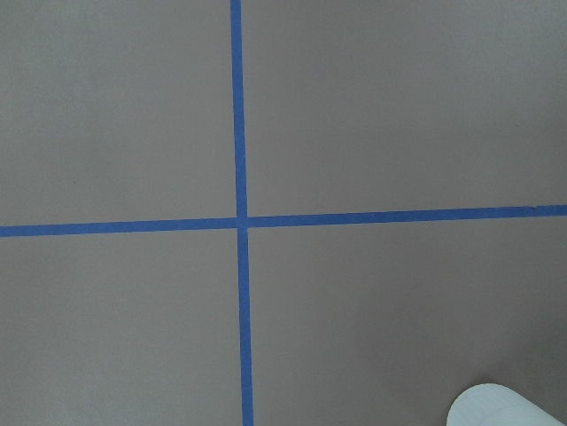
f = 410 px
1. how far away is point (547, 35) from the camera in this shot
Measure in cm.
approximately 38.3 cm
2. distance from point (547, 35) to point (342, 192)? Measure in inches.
approximately 9.5 in
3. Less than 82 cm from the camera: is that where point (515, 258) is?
yep
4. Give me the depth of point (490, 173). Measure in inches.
approximately 14.9 in
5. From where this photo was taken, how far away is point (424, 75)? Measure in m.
approximately 0.384 m
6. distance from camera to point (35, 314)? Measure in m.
approximately 0.385 m
